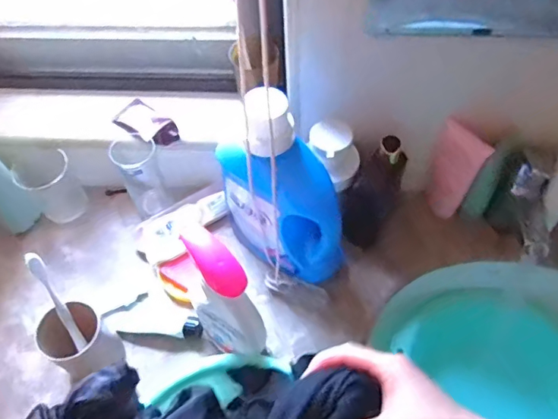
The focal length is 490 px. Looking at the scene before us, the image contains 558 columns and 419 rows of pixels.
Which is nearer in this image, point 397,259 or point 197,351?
point 197,351

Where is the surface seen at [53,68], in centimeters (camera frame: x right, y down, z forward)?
(-35.2, -22.1, 79.5)

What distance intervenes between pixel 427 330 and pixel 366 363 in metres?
0.347

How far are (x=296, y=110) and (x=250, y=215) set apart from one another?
0.495 feet

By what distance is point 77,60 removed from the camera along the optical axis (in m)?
0.776

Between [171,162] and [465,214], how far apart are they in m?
0.449

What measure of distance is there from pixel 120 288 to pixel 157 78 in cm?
33.1

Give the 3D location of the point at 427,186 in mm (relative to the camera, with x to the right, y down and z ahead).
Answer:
(229, -36, 750)

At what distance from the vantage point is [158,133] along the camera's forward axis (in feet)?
2.278

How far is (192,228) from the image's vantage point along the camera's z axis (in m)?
0.716

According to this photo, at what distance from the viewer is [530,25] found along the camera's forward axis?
3.269 ft

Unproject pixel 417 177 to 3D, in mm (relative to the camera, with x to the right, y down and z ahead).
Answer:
(214, -49, 752)

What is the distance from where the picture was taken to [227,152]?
602mm

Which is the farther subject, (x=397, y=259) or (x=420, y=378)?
(x=397, y=259)

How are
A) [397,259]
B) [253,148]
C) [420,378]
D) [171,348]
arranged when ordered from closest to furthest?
1. [420,378]
2. [253,148]
3. [171,348]
4. [397,259]

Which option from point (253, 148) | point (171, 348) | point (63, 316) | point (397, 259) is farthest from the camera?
point (397, 259)

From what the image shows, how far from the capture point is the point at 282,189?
0.575m

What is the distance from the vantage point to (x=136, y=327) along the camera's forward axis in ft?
2.155

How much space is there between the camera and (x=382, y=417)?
373 millimetres

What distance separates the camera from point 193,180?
73.2 cm

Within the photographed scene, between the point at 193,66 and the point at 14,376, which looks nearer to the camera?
the point at 14,376

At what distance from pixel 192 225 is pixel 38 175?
0.785ft

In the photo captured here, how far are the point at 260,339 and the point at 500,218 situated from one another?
42.3 cm
